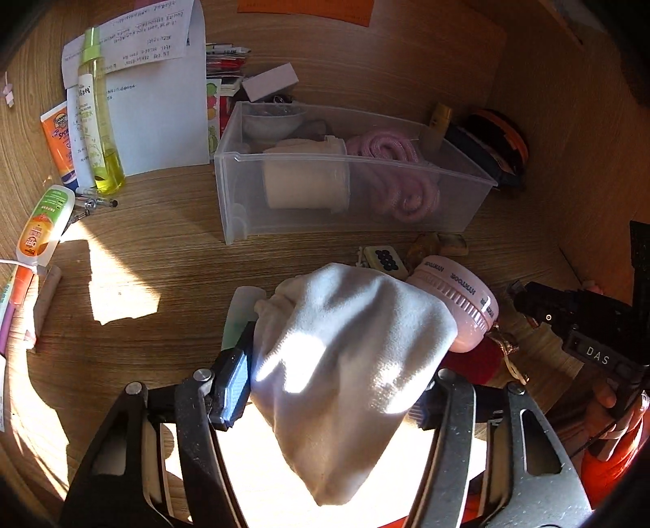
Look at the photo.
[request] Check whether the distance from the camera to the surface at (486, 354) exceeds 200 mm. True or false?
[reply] false
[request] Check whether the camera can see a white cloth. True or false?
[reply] true
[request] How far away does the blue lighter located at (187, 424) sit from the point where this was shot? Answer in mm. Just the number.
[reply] no blue lighter in view
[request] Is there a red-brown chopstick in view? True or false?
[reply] false
